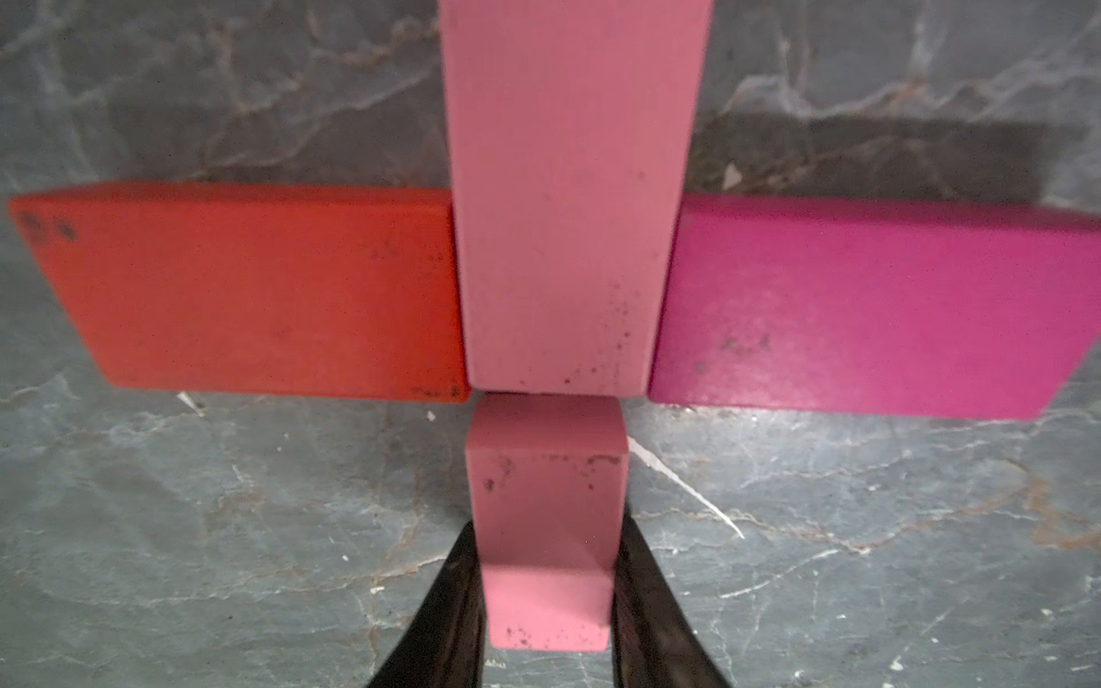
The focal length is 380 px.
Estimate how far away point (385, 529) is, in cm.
9.8
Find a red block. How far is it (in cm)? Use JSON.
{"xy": [255, 291], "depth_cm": 5.5}
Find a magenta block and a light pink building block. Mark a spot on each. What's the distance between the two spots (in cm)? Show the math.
Magenta block: pixel (865, 309), depth ≈ 5.2 cm
Light pink building block: pixel (546, 471), depth ≈ 6.8 cm
Gap in the image plane ≈ 5.1 cm
Depth gap = 6.8 - 5.2 = 1.6 cm
Straight-line distance = √(gap in the image plane² + depth gap²) = √(5.1² + 1.6²) = 5.3 cm
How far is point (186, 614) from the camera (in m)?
0.12
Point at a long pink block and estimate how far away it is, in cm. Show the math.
Position in the image: (565, 196)
Opposite edges: (452, 198), (680, 198)
Apparent span = 680 - 452 = 228 px
Physical span ≈ 2.8 cm
Distance = focal length × physical span / apparent span = 380 × 2.8 / 228 = 4.7 cm
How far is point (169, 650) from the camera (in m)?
0.13
